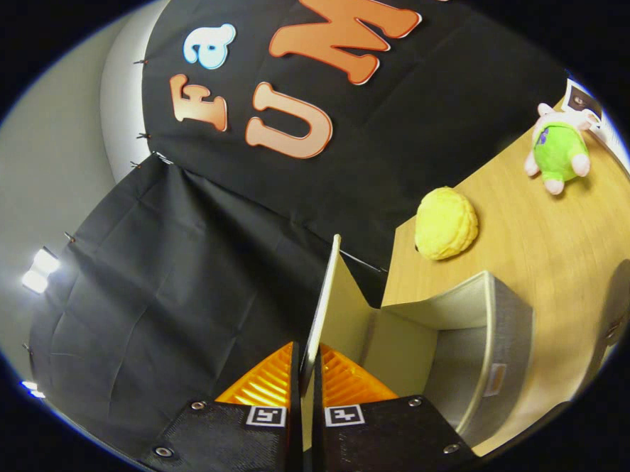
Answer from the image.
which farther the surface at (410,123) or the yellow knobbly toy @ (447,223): the surface at (410,123)
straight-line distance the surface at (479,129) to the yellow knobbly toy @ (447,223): 0.33 metres
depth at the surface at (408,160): 0.62 metres
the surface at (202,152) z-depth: 0.91 metres
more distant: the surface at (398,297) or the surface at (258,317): the surface at (258,317)
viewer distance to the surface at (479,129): 0.43 metres
